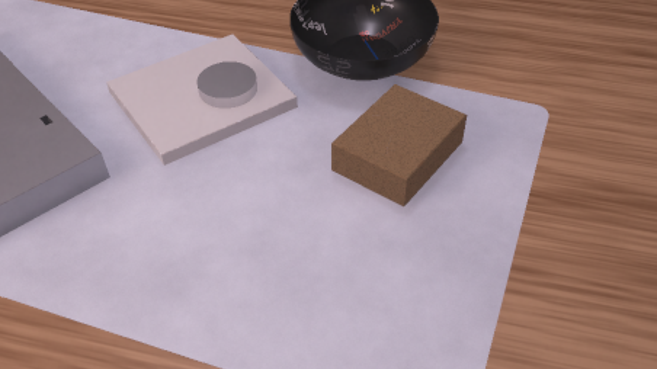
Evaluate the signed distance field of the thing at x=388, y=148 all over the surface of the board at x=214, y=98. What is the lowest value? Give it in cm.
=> 6.1 centimetres
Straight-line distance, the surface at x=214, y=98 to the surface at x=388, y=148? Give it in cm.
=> 13.7 centimetres
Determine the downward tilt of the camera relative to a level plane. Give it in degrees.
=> 46°
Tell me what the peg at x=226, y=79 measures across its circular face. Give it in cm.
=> 4.4 centimetres
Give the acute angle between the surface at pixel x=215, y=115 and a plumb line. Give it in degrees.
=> 89°
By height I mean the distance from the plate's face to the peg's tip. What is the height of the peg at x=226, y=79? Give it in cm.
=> 0.9 centimetres
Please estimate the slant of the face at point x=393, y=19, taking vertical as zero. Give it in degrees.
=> 49°
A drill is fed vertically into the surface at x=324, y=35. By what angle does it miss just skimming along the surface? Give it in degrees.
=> 56°
